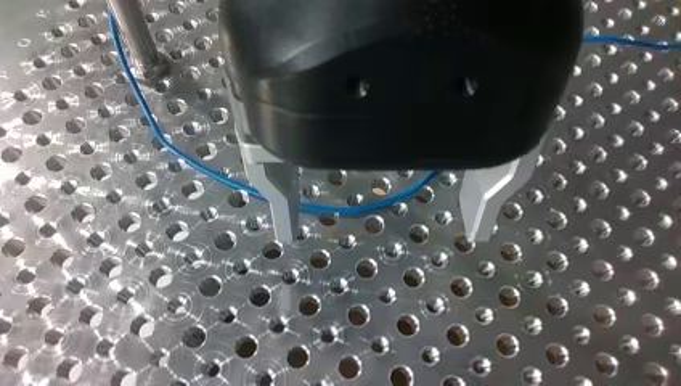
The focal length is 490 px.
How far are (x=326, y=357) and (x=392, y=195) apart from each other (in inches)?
3.01

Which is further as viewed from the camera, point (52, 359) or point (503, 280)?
point (503, 280)

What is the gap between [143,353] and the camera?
18.4 centimetres

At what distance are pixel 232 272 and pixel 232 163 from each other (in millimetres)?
51

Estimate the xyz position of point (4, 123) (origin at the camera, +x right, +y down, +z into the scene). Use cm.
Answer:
(-15.5, -3.8, 22.1)

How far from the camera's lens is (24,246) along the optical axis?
19.8 centimetres

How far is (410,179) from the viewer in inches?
8.79

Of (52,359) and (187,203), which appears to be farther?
(187,203)

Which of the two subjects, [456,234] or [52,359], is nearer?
[52,359]

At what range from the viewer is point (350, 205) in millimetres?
216

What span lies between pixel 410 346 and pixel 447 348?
0.048 ft

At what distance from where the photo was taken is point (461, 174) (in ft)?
0.73

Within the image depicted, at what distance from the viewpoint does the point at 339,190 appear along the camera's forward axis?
0.22 meters

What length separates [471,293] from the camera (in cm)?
20.3

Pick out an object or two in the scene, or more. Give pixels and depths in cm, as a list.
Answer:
- upright post (132,28): 21.1 cm

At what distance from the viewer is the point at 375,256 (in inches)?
8.15

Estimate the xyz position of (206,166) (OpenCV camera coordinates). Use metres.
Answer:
(-0.062, -0.019, 0.218)

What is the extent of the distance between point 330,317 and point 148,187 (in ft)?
0.32
